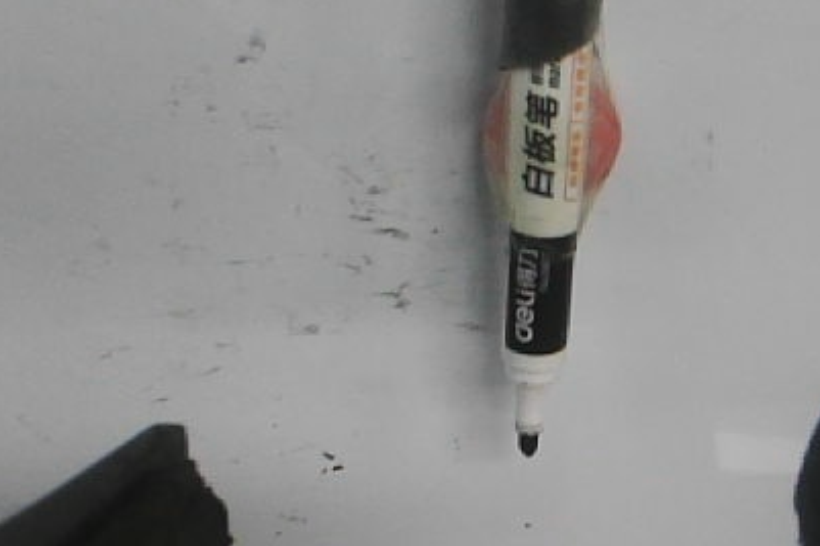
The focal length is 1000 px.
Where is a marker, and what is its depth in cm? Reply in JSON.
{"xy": [555, 125], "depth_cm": 19.5}
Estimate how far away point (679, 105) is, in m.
0.221
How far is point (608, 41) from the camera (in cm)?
21.5
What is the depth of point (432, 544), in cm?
27.0
